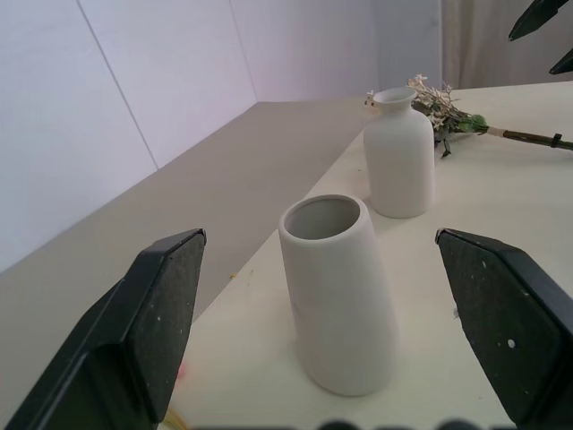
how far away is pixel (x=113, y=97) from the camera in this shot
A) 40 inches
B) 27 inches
B)
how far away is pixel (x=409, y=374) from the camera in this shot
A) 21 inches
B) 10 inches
B)
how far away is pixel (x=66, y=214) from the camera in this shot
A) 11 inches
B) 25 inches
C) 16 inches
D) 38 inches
B)
